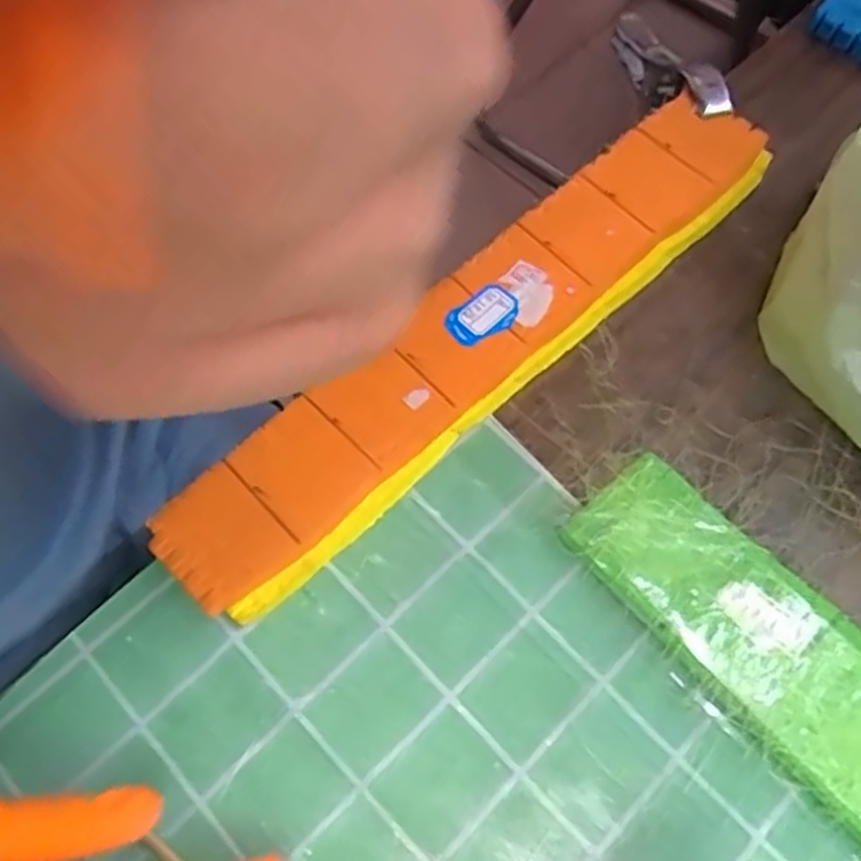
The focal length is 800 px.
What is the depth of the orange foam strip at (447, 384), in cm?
37.0
